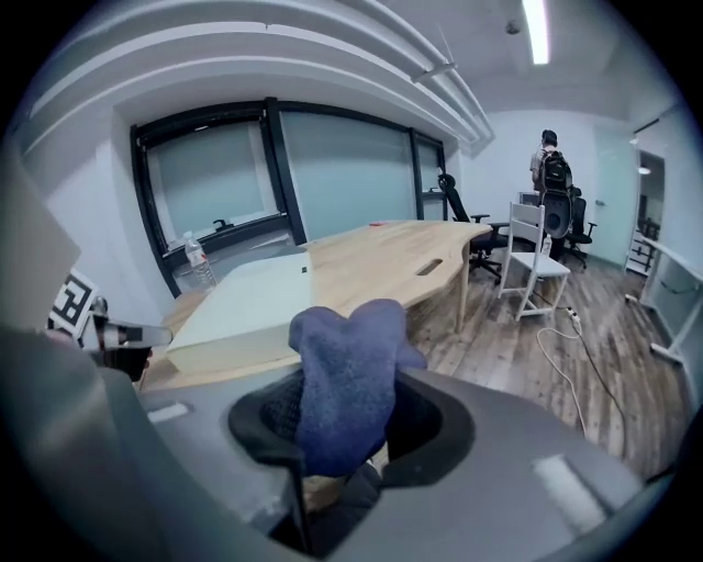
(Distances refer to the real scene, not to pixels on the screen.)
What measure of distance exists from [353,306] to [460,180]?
120.37 inches

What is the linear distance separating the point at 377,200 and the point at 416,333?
1342mm

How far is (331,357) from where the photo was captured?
8.4 centimetres

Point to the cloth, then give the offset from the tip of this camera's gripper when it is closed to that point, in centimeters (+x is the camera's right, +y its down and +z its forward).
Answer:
[346, 373], offset (0.4, -0.5, -2.7)

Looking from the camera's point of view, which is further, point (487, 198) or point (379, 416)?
point (487, 198)

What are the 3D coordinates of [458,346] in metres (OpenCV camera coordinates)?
(0.701, 0.431, 0.943)

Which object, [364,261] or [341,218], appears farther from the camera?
[341,218]

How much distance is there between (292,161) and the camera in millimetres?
1041

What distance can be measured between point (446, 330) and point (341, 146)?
1753mm

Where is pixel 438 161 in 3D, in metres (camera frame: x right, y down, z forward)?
(1.447, -1.990, 2.233)

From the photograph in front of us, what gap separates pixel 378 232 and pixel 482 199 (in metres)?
3.206

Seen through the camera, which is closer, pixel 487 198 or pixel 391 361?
pixel 391 361

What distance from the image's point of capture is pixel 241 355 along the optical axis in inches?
7.46

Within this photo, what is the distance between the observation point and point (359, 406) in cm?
7.5

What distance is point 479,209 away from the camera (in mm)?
2630

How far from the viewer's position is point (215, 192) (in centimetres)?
81.3

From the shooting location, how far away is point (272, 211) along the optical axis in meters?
1.079

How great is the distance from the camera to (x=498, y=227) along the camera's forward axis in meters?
1.264
